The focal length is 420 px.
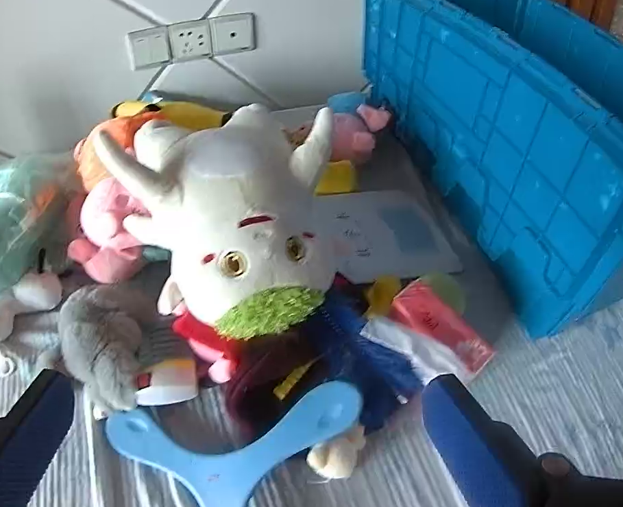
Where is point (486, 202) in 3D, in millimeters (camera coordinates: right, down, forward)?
(212, -60, 474)

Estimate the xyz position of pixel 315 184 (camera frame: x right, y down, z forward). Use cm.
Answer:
(0.5, -6.8, 41.6)

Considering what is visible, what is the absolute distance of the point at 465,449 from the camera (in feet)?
0.295

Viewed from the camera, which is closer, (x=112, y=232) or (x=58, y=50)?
(x=112, y=232)

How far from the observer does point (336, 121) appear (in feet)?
2.175

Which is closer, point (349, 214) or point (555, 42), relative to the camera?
point (349, 214)

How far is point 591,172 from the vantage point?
311mm

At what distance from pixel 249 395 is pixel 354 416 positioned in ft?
0.342

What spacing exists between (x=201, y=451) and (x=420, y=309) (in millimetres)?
266

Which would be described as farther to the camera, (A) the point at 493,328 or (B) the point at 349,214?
(B) the point at 349,214

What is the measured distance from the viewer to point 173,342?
0.433 metres

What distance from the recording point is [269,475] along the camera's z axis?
14.90 inches

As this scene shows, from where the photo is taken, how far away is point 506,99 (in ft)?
1.291

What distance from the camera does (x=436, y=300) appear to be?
1.420ft

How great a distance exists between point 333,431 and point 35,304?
39.6cm

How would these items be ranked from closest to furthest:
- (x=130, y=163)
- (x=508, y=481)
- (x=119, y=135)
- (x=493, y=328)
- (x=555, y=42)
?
1. (x=508, y=481)
2. (x=130, y=163)
3. (x=119, y=135)
4. (x=493, y=328)
5. (x=555, y=42)

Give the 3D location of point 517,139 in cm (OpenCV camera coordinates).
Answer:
(22.0, -11.7, 39.5)

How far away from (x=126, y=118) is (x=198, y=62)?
392 millimetres

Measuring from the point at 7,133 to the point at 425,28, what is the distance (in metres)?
0.839

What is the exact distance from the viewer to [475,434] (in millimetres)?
87

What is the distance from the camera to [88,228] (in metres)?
0.432

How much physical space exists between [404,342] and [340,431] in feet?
0.326

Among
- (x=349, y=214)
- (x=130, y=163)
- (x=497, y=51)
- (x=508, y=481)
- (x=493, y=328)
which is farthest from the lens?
(x=349, y=214)
